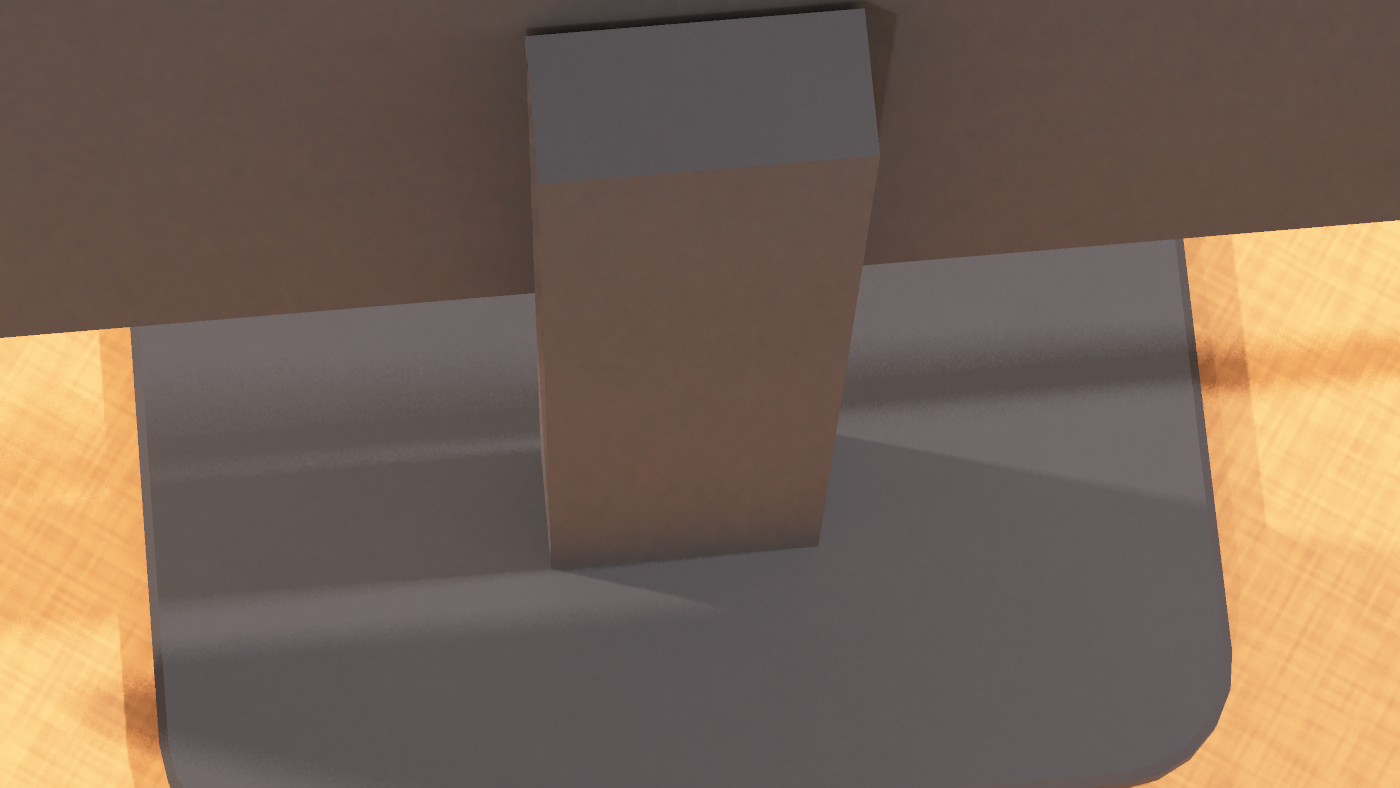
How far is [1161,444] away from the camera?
120.2cm

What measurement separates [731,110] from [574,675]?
10.77 inches

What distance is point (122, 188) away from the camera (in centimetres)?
100.2

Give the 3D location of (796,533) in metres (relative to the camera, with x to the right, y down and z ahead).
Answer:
(0.020, 0.028, 1.182)

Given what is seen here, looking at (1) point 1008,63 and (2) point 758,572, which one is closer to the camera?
(1) point 1008,63

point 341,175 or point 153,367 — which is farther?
point 153,367

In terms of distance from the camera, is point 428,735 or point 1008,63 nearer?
point 1008,63

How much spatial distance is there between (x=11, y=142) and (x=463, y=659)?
24.5cm

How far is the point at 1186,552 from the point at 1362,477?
0.04m

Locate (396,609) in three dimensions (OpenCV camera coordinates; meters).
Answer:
(-0.062, 0.044, 1.190)

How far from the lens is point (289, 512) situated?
3.920 ft

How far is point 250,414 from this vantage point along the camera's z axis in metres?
1.20

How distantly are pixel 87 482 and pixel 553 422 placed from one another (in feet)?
0.53

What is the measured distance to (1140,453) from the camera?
1.20 metres

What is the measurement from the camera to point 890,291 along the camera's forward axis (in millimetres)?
1209

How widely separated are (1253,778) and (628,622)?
0.13m

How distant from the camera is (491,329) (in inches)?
47.46

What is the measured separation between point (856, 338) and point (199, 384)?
0.447ft

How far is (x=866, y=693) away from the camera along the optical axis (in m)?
1.19

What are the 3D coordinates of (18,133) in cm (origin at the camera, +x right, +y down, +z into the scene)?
(-11.3, -4.3, 96.8)

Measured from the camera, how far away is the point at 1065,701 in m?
1.19
